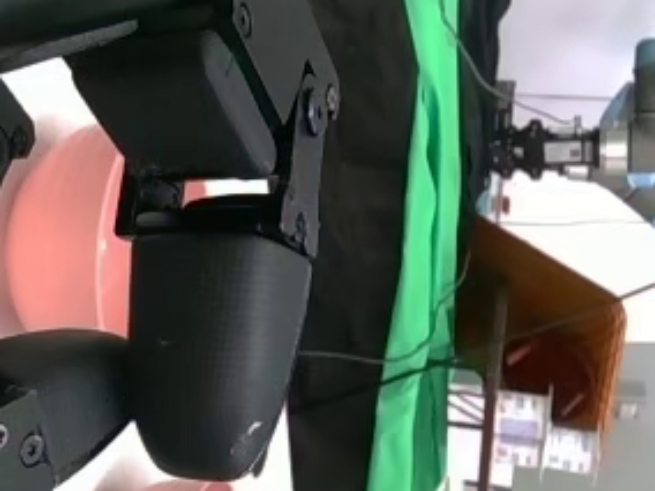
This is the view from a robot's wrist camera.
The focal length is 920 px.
In camera coordinates, the surface at (547, 259) has a depth of 49.9 in.
The camera depth at the surface at (582, 86) is 81.7 in.
The surface at (545, 432) is farther from the camera than the surface at (174, 303) by 36.8 in.
From the camera's viewpoint, the farther of the surface at (545, 40) and the surface at (95, 298) is the surface at (545, 40).
The depth of the surface at (358, 144) is 36.5 in.
Between the surface at (545, 40) and the surface at (582, 86), the distance is 5.2 in.
